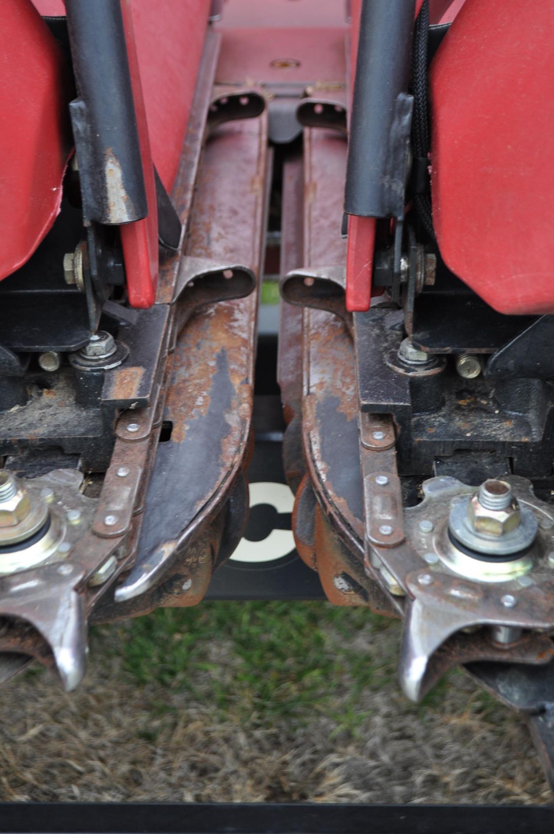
longest extent of the hex nut near [493, 517] - 3.3 cm
camera depth of the hex nut near [493, 517] - 84.7 cm
